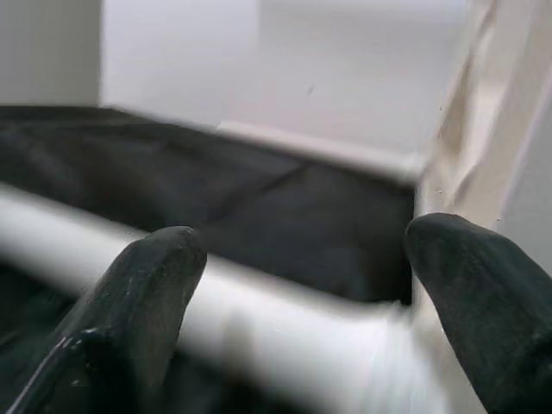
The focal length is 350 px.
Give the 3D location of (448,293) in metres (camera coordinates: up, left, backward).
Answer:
(-0.021, -0.040, -0.080)

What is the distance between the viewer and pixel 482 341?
6.8 centimetres

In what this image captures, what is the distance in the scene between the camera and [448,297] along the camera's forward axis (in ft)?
0.262

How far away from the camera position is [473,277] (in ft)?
0.233

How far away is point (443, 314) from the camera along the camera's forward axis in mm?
82

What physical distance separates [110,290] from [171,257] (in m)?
0.016

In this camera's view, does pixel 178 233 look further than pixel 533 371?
Yes

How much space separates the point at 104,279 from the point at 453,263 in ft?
0.241

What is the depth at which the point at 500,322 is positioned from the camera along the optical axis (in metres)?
0.064

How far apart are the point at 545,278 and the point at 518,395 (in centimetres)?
2.1

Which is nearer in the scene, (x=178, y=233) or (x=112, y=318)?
(x=112, y=318)

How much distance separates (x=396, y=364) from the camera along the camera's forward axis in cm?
13.3

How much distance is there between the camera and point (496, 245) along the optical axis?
0.232 feet

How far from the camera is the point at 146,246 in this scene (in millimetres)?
76

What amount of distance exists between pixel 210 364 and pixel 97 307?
0.096 meters

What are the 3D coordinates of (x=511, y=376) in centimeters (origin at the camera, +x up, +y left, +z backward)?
(-3.1, -4.1, -6.1)

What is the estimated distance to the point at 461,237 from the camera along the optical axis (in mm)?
77

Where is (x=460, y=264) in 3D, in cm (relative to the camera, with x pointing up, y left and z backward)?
(-1.3, -4.0, -7.6)

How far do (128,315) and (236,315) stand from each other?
10.6 cm
